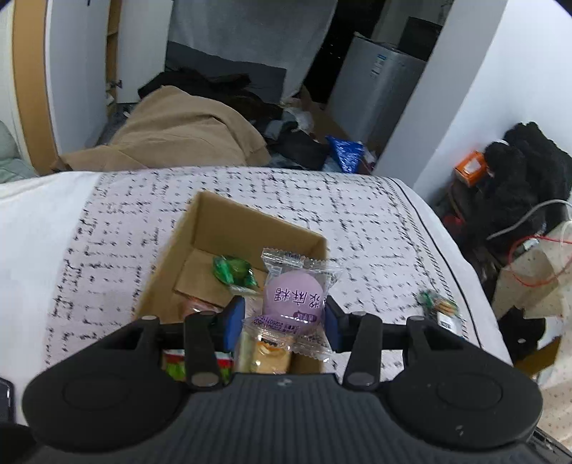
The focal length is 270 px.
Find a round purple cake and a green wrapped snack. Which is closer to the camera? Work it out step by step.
Round purple cake: at (295, 298), depth ≈ 13.4 cm
Green wrapped snack: at (232, 271), depth ≈ 29.0 cm
Depths: 13.4 < 29.0
Answer: round purple cake
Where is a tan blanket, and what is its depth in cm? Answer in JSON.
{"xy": [186, 139], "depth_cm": 55.8}
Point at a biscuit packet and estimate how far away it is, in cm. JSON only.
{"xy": [438, 307], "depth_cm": 34.6}
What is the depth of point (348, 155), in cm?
115.0
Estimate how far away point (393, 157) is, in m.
0.989
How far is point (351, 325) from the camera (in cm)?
10.5
